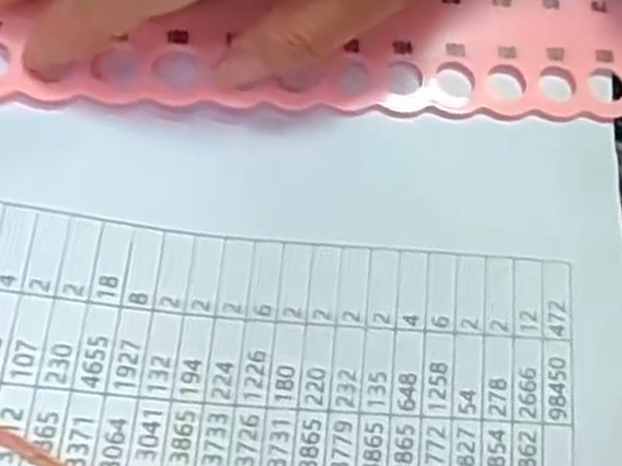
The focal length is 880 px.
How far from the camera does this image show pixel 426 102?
0.829ft

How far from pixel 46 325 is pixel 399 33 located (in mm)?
125

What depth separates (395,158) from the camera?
247 mm

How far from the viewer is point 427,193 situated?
0.797 feet

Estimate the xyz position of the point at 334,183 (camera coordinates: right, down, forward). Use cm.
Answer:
(0.7, -1.4, 24.3)

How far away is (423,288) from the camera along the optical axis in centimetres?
23.1

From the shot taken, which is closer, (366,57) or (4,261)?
(4,261)

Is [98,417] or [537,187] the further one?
[537,187]

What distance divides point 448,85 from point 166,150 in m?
0.082

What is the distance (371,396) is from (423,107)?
85 mm

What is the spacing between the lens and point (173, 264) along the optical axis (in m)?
0.234

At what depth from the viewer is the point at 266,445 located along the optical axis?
219 mm

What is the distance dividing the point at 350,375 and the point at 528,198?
0.071 meters

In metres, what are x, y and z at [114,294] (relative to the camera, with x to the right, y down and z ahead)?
(-0.048, 0.016, 0.228)

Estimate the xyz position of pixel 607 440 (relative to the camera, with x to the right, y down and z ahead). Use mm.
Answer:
(76, 53, 217)

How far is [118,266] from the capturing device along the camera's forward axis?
0.757ft

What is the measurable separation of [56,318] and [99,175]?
0.039 metres

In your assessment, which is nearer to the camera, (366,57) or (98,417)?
(98,417)

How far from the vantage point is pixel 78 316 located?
22.5cm

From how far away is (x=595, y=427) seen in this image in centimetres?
21.7

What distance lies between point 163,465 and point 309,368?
1.64 inches
